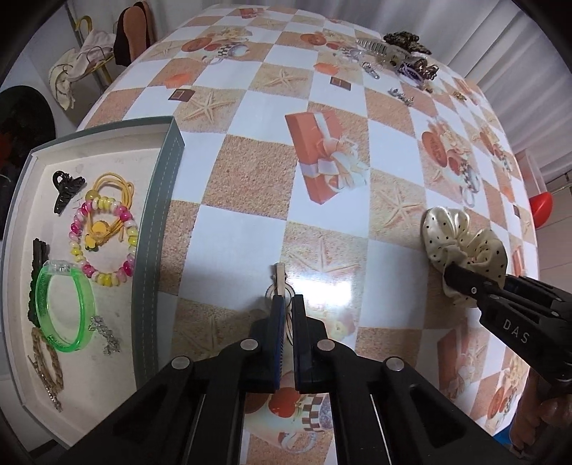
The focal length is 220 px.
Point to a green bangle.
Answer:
[66, 307]

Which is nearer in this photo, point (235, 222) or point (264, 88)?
point (235, 222)

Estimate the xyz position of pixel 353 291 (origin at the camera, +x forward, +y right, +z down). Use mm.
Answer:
(153, 47, 34)

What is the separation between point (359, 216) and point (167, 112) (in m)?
0.205

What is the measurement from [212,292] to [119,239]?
8.3 cm

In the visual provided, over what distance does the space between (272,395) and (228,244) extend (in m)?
0.111

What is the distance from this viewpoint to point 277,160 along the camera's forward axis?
16.8 centimetres

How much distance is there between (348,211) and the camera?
16.6cm

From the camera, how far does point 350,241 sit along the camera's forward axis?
16.1 cm

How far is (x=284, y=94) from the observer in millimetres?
188

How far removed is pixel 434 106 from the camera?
9.28 inches

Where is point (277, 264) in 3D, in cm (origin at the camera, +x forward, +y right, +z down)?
(14.8, -0.7, 1.3)

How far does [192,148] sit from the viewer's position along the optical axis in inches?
6.29

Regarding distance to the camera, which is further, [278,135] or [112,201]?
[278,135]

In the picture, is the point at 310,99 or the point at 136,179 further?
the point at 310,99

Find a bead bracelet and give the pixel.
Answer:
(103, 243)

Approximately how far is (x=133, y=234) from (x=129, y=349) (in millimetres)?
84

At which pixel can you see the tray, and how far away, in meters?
(157, 221), 0.128 meters

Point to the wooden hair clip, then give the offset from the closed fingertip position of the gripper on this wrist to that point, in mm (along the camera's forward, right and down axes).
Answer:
(279,283), offset (14, -6, -9)

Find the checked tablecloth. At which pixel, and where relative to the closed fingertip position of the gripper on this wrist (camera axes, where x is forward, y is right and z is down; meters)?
(246, 233), offset (0.021, -0.029, -0.043)

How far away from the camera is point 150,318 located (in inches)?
4.60

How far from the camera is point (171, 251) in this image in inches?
5.51
